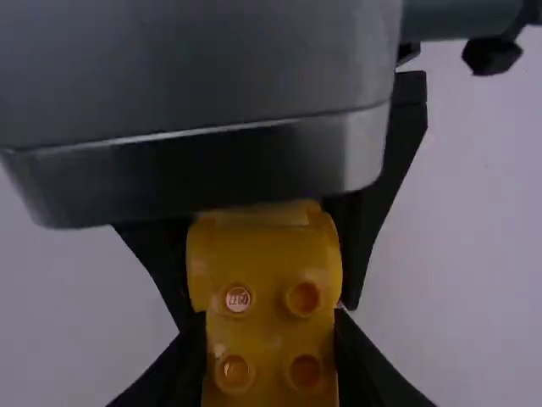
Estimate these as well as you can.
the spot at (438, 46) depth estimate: 7.3 inches
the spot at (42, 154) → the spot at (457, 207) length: 6.6 inches
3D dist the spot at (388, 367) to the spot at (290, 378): 1.0 inches
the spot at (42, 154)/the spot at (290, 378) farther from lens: the spot at (290, 378)
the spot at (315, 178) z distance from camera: 1.4 inches
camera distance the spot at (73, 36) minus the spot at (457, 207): -5.1 inches
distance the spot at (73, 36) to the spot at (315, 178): 1.0 inches
